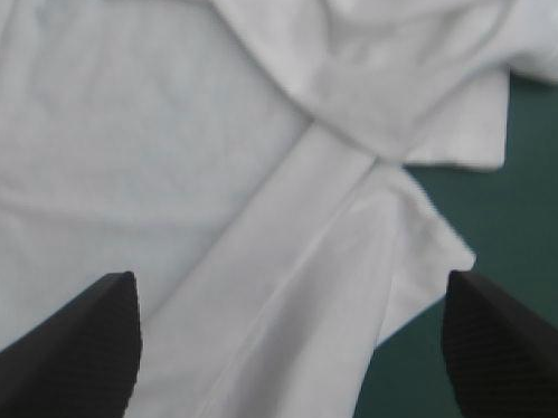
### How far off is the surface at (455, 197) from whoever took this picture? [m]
Approx. 0.298 m.

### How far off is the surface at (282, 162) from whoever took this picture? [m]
Approx. 0.305 m.

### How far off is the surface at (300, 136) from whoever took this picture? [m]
Approx. 0.308 m.

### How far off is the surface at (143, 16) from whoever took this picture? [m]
Approx. 0.323 m.

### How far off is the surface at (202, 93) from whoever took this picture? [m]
Approx. 0.316 m.

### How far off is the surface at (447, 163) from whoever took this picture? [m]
Approx. 0.298 m.

